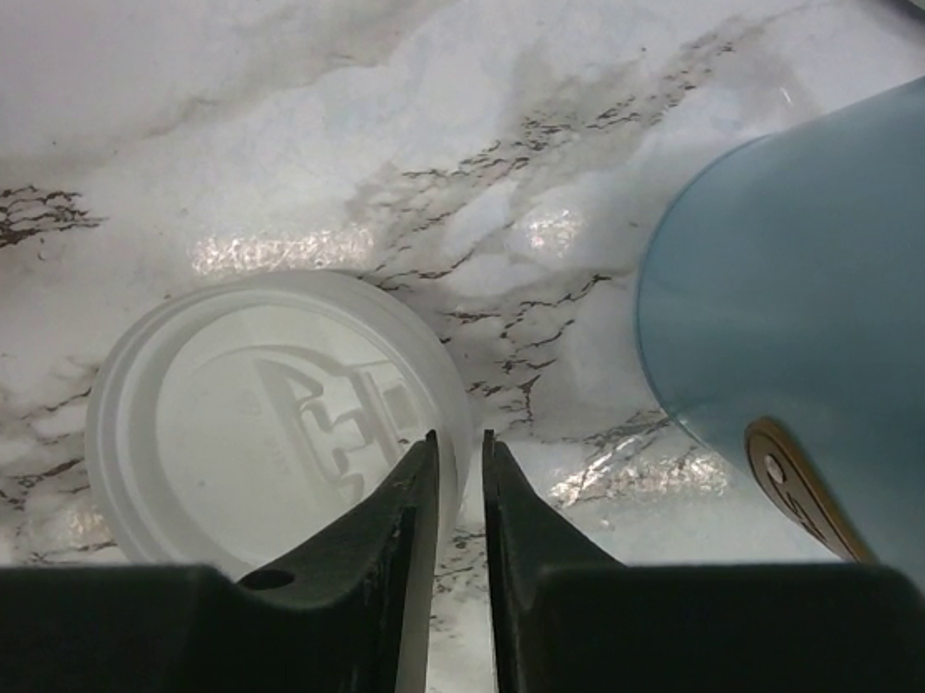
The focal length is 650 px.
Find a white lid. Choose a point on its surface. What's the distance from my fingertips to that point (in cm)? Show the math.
Where the fingertips would meet: pixel (460, 459), depth: about 14.9 cm
White lid: pixel (256, 407), depth: about 16.9 cm
Ahead = object depth - fingertip depth = 16.9 - 14.9 = 2.0 cm
Right of the fingertips: about -5.4 cm
Down from the fingertips: about -1.1 cm
Straight-line distance = sqrt(ahead^2 + right^2 + down^2) = sqrt(2.0^2 + (-5.4)^2 + (-1.1)^2) = 5.9 cm
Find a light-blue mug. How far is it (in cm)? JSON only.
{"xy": [826, 294], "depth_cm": 10.4}
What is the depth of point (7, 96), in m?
0.183
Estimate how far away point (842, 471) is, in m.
0.101
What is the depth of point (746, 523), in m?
0.215
